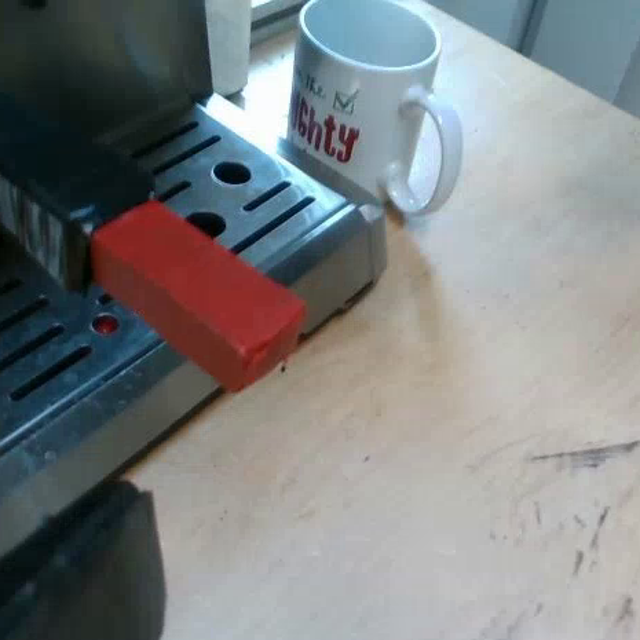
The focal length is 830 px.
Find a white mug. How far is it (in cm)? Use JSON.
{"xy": [372, 75], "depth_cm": 43.8}
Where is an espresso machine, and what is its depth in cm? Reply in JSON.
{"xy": [66, 384], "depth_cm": 31.6}
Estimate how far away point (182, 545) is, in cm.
34.1
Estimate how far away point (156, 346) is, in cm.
33.8
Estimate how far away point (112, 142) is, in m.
0.411
